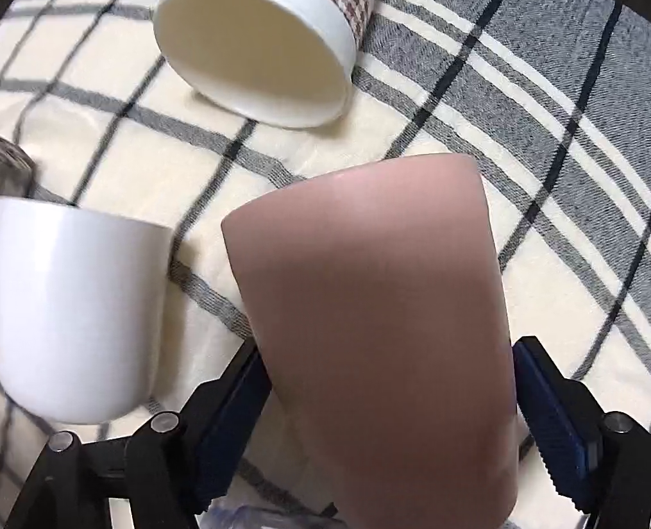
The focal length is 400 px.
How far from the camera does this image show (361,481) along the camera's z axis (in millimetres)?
88

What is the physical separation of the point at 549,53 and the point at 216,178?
0.536 ft

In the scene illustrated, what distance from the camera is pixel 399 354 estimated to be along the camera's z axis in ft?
0.256

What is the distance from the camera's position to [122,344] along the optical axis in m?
0.102

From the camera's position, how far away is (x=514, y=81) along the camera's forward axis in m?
0.147

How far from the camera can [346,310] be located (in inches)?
3.09

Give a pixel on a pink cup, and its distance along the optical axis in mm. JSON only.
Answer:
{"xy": [378, 312], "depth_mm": 77}

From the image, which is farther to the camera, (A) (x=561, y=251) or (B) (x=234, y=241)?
(A) (x=561, y=251)

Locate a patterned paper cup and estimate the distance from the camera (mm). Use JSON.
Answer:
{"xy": [282, 17], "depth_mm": 90}

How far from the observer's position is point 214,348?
5.70 inches

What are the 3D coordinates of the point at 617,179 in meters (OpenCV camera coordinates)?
(0.132, -0.038, 0.142)

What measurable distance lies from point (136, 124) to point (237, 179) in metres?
0.057

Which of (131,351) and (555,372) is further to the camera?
(131,351)

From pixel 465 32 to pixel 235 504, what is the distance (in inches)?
9.07

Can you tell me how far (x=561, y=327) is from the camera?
0.140 metres

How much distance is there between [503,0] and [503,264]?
134 millimetres

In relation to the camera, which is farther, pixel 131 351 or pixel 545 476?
pixel 545 476

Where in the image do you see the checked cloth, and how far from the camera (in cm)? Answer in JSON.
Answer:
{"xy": [609, 158], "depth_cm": 14.2}

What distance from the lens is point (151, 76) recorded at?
0.506 feet

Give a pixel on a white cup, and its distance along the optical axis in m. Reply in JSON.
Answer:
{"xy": [70, 306], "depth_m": 0.090}

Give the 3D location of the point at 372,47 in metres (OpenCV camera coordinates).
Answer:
(0.018, -0.093, 0.151)
